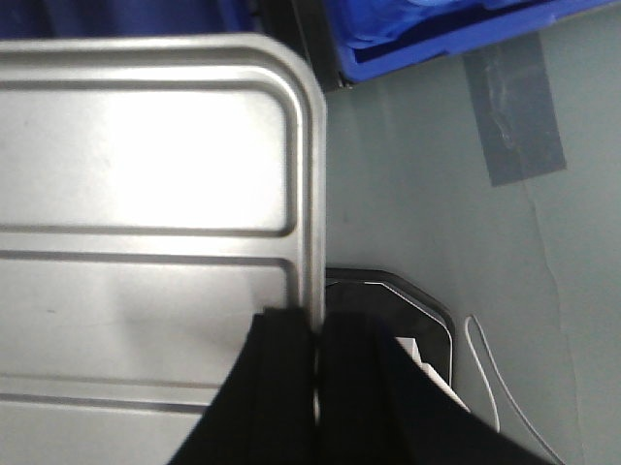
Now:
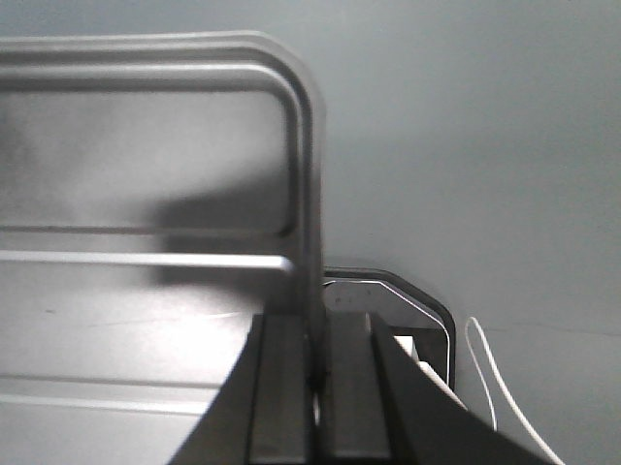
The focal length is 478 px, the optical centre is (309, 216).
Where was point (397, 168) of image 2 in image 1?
[397, 168]
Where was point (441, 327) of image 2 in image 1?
[443, 327]
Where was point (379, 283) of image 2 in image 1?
[381, 284]
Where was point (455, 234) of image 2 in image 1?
[457, 236]
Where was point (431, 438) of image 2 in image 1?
on the gripper
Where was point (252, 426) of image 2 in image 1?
on the gripper
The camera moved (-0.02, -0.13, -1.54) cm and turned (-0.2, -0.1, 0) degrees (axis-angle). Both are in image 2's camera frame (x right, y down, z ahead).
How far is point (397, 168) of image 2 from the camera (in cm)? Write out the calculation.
In image 1: (397, 168)
Lens distortion: small
With the camera's turn undone = (397, 168) rotated by (0.2, 0.1, 0) degrees = (398, 166)
Shift in y = 166 - 168 = -2 px, too small to triangulate
Depth by eye ≈ 95.0 cm
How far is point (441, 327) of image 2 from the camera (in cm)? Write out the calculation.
In image 1: (443, 327)
Lens distortion: small
With the camera's turn undone = (443, 327) rotated by (0.2, 0.1, 0) degrees = (444, 325)
Shift in x = 444 - 441 = 3 px, too small to triangulate
Depth by eye ≈ 112.5 cm
